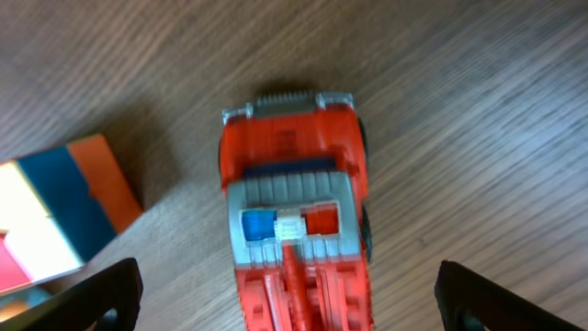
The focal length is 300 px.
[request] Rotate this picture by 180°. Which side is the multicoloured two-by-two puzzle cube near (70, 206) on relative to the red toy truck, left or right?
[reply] right
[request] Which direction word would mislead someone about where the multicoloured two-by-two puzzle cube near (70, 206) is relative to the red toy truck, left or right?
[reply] right
